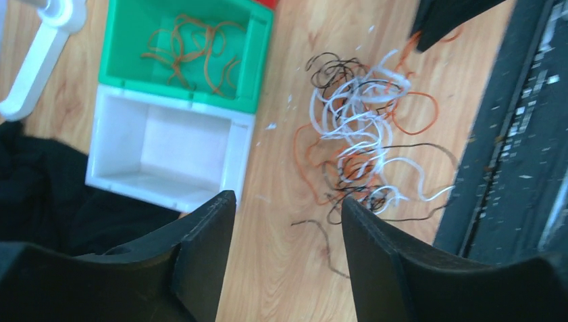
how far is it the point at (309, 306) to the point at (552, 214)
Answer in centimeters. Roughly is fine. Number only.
29
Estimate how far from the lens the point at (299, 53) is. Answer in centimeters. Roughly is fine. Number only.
36
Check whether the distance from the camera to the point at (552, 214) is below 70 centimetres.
Yes
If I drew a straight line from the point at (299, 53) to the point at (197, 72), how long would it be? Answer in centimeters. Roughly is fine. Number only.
14
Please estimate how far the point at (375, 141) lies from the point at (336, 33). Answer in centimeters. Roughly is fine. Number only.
14
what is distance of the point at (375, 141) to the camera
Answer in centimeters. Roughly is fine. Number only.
35
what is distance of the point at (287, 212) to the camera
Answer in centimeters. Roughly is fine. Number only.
38
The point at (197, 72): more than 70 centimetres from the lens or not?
No
